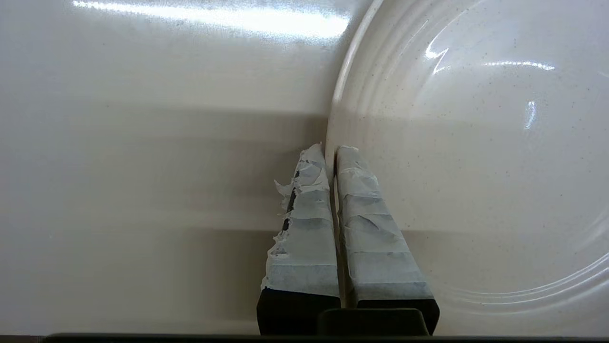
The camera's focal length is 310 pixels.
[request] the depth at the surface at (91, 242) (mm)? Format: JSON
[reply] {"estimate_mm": 158}
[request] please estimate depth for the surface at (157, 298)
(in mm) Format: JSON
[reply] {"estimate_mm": 168}
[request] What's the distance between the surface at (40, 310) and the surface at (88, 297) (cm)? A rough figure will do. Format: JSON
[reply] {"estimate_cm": 3}
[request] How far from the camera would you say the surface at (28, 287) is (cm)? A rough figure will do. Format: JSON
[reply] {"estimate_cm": 16}
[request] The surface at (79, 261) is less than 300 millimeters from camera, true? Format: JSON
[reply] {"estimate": true}
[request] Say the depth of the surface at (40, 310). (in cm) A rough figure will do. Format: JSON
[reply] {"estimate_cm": 17}
